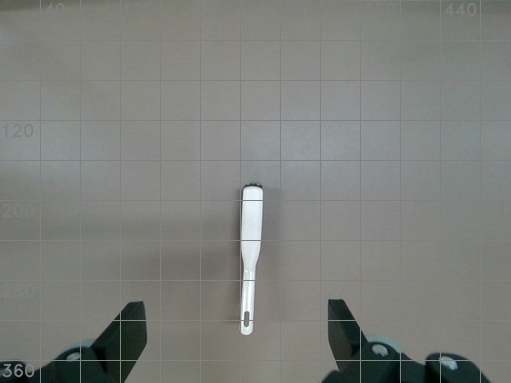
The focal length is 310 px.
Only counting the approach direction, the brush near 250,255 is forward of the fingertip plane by 16.5 in.
